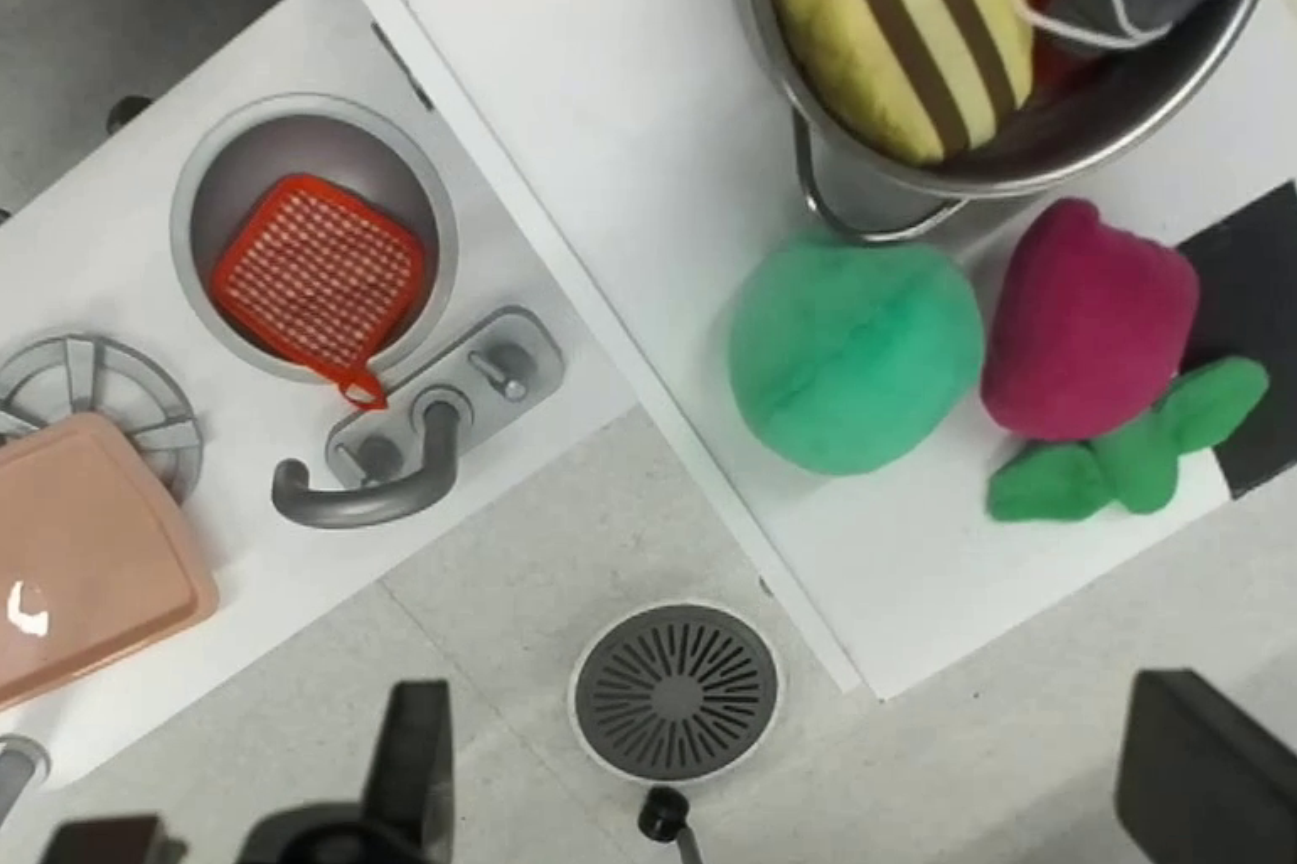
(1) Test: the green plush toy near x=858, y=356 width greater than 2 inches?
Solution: yes
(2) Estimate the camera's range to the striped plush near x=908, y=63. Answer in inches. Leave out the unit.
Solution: 11.5
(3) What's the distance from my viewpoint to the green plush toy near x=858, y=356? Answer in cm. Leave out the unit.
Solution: 31.5
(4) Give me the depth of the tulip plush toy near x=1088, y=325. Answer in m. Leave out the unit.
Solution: 0.330
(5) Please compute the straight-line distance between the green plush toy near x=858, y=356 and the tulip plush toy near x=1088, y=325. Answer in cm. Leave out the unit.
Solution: 6.8
